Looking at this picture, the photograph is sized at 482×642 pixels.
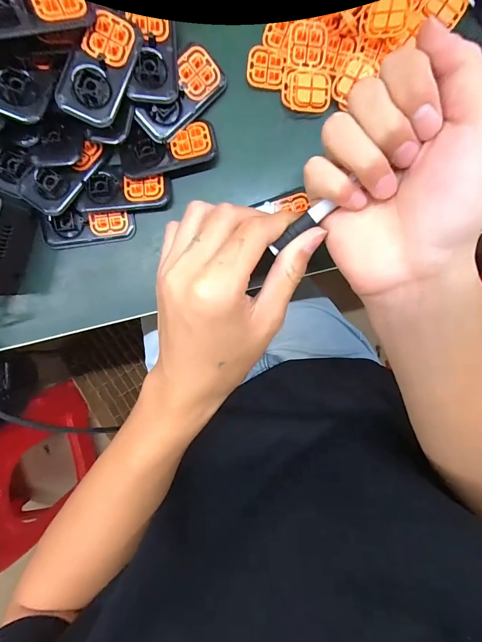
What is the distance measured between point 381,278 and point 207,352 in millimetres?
111

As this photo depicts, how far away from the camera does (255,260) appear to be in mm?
192

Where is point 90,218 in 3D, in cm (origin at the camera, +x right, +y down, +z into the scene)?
(-12.4, -8.4, 26.7)

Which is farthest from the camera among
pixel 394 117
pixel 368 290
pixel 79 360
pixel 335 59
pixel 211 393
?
pixel 79 360

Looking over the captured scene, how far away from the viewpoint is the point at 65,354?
993 millimetres

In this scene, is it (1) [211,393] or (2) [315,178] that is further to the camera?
(1) [211,393]

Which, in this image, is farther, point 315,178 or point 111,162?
point 111,162

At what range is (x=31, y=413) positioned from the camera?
0.882 metres

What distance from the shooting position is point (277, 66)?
0.827 ft

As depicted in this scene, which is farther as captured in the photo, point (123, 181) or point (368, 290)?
point (123, 181)

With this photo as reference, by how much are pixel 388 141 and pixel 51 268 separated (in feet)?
0.877

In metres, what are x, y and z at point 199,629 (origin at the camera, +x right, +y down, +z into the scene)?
(-0.022, 0.163, 0.172)

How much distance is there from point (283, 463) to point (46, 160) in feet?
1.018

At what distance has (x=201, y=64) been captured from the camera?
24.6 centimetres

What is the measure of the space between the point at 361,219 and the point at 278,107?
0.454ft

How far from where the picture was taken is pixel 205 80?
24.9cm

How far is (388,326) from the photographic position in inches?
7.94

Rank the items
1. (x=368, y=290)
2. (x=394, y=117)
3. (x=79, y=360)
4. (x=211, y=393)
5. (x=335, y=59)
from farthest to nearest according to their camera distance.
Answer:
(x=79, y=360) → (x=335, y=59) → (x=211, y=393) → (x=368, y=290) → (x=394, y=117)

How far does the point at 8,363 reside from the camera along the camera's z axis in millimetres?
857

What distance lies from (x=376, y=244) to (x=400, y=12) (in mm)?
189

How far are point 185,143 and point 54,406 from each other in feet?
3.025

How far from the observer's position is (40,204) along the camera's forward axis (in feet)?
0.832

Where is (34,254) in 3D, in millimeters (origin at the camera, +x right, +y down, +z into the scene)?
(-175, -56, 275)
